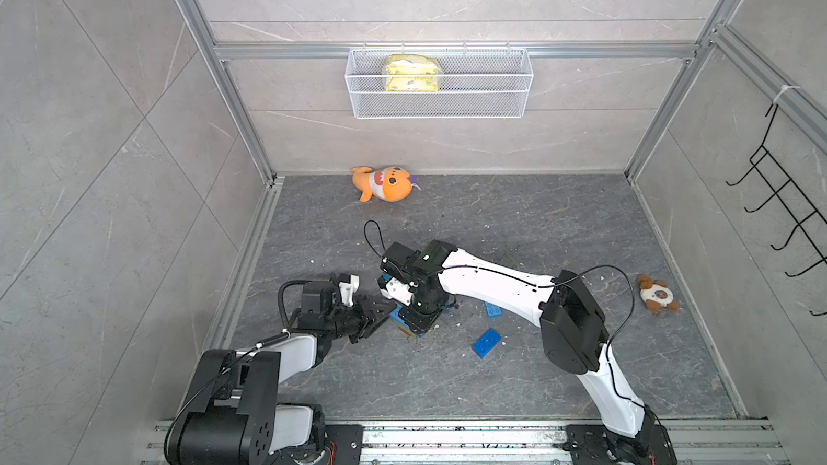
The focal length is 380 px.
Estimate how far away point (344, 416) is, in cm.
79.2
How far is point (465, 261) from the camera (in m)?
0.623
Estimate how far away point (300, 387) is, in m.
0.828
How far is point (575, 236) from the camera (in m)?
1.082
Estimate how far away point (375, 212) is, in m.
1.134
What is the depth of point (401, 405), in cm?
80.6
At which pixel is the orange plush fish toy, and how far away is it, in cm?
(392, 184), 108.5 cm
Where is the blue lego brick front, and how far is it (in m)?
(487, 341), 0.868 m
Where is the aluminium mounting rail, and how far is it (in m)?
(412, 440), 0.774 m
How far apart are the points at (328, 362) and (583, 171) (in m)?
0.955
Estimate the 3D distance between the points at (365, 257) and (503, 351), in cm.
42.6
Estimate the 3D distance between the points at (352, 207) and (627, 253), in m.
0.796
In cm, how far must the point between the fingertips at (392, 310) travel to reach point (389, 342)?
7.8
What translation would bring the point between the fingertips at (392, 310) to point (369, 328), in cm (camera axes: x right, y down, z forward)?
-4.2, 1.8, -7.6
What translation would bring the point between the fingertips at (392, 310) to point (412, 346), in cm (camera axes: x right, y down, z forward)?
4.6, 8.4, -0.2
